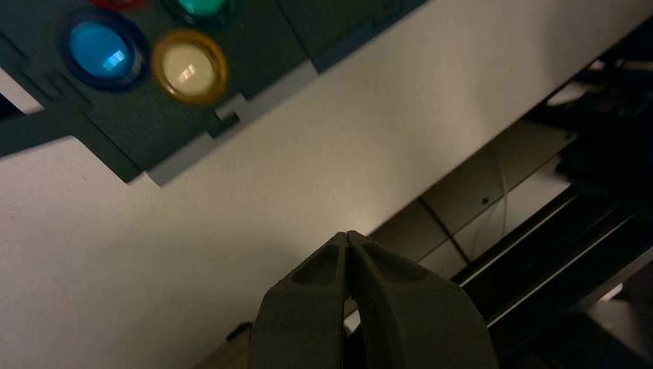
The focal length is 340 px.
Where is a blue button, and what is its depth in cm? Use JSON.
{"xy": [101, 53], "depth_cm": 13.3}
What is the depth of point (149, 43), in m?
0.14
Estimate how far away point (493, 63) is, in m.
0.29
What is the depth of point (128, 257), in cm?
27.0
